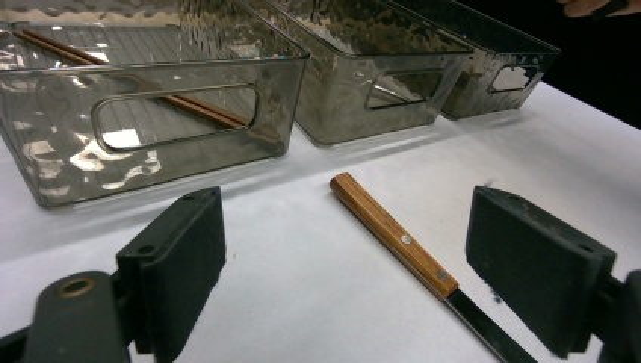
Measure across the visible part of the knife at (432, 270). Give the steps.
True size ≈ 1.4 cm
Edge pixels: (421, 282), (439, 264)
Apparent size = √((439 − 421)² + (282 − 264)²) = 25 px
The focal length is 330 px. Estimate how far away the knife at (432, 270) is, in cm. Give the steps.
Distance = focal length × true size / apparent size = 330 × 1.4 / 25 = 18.5 cm
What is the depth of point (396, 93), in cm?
36.4
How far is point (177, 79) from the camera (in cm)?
15.8
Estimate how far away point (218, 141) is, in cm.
19.8
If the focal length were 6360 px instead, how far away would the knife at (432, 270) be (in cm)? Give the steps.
Distance = focal length × true size / apparent size = 6360 × 1.4 / 25 = 356.2 cm
